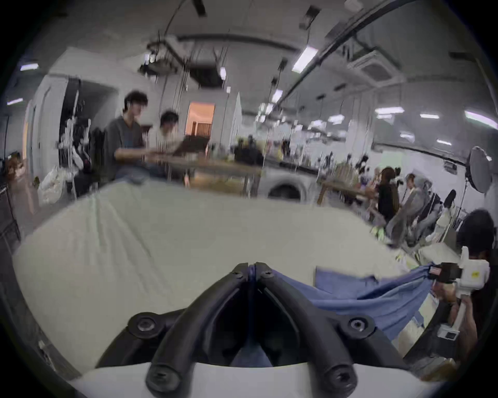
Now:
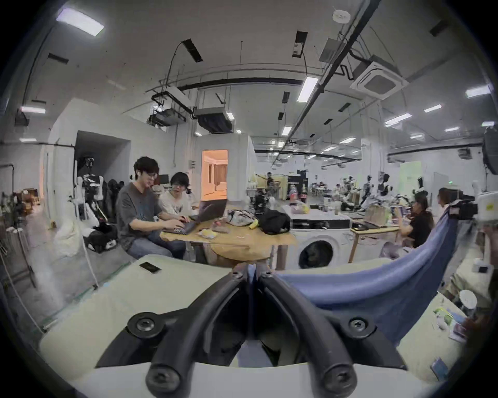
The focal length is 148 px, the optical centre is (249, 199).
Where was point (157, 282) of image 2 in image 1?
[142, 193]
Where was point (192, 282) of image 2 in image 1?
[172, 194]
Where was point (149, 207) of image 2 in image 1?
[134, 141]
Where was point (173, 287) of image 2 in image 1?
[156, 196]
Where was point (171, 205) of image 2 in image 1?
[157, 142]
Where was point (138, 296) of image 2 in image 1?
[125, 201]
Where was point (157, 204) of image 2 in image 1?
[143, 137]
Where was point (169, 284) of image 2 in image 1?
[153, 195]
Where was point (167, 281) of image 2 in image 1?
[151, 193]
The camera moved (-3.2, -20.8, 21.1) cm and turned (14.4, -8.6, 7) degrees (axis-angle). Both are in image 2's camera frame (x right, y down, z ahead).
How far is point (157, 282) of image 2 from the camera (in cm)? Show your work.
Match in image 1: (142, 193)
Lens distortion: too large to triangulate
Depth by eye: about 61.3 cm
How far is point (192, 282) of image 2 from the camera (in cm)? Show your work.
Match in image 1: (172, 194)
Lens distortion: too large to triangulate
Depth by eye: about 68.6 cm
